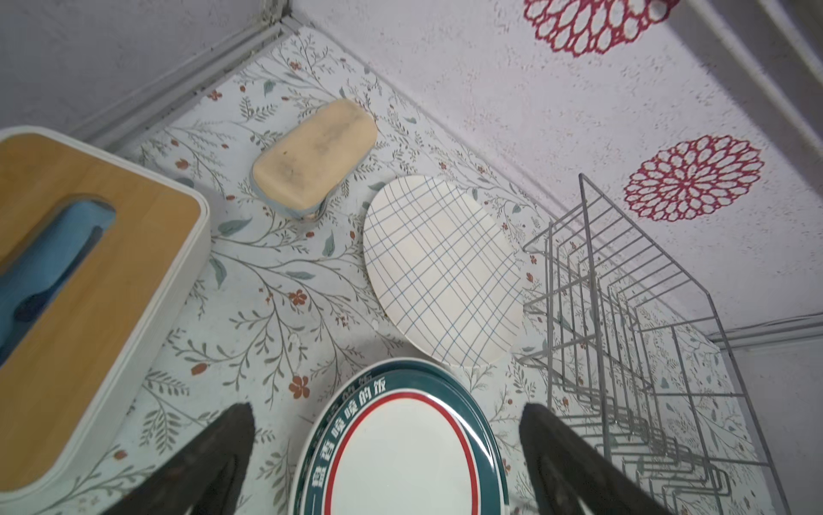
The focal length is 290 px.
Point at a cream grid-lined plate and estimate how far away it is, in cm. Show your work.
Pixel: (440, 267)
Opposite edges: (390, 181), (497, 359)
Size in the image = sqrt((497 - 390)^2 + (359 - 181)^2) = 208 px
Actual size ≈ 25.1 cm
Depth = focal length * actual size / size in the image = 290 * 25.1 / 208 = 35.0 cm
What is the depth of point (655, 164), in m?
0.502
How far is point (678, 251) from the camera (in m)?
0.607
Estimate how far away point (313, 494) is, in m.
0.202
